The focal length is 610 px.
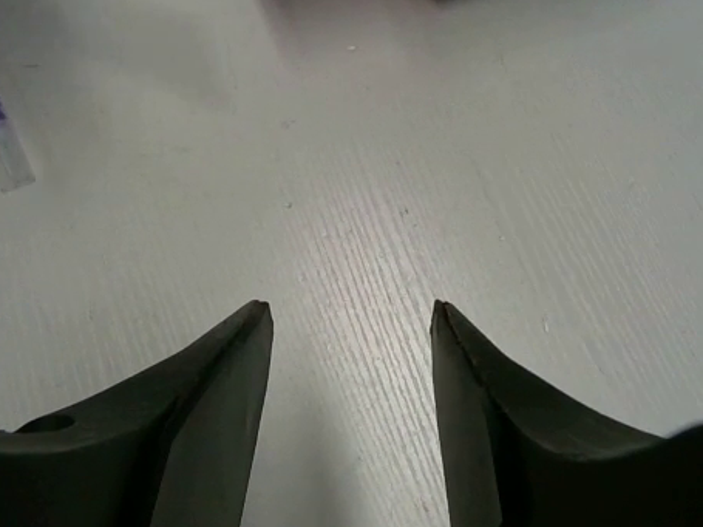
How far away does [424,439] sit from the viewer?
0.256 meters

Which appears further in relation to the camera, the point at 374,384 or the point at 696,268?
the point at 696,268

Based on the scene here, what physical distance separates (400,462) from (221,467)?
6.34 inches

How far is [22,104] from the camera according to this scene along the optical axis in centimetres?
28.2

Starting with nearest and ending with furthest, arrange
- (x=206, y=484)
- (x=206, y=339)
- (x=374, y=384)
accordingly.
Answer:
(x=206, y=484) < (x=206, y=339) < (x=374, y=384)

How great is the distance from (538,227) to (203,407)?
22.6 centimetres

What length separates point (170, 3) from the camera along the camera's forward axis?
30.2cm

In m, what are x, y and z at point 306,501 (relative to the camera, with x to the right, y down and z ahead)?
(-0.018, 0.096, 0.246)

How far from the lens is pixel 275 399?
256 millimetres

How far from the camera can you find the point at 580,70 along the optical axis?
1.024 ft

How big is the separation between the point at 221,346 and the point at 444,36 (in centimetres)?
25.0

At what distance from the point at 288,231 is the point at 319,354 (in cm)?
5.7

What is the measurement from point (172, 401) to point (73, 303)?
0.640 ft

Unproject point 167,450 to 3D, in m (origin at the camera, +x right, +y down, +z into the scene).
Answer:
(-0.023, 0.024, 0.078)

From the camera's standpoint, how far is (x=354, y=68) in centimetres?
30.1

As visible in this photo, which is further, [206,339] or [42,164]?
[42,164]

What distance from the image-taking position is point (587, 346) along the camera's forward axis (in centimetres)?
27.3

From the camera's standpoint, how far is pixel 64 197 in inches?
10.69

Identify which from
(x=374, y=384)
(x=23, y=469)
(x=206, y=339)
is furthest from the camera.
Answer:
(x=374, y=384)

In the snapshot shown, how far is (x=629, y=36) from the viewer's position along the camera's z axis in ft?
1.053

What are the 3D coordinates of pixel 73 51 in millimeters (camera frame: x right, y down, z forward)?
(-133, -101, 291)

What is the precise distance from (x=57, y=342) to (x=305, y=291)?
0.342 ft

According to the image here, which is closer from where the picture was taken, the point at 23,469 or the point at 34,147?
the point at 23,469
